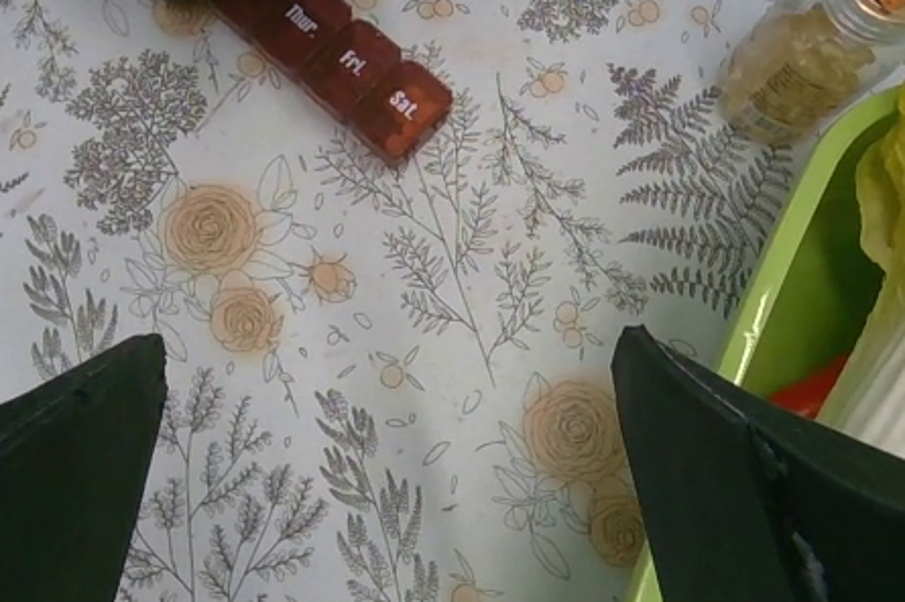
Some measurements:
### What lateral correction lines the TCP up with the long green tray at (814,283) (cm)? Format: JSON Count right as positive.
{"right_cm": 17.4}

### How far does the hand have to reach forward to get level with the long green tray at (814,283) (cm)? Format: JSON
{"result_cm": 12.1}

